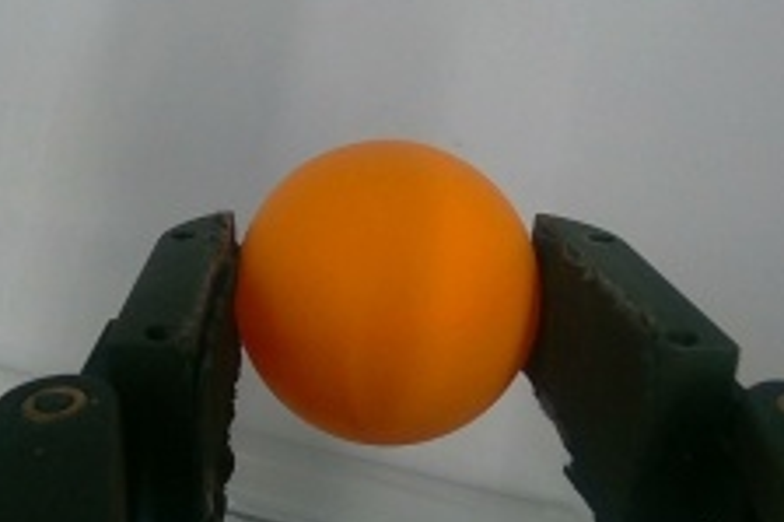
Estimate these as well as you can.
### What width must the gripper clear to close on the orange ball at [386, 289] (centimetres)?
3.4

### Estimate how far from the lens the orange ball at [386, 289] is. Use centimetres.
7.9

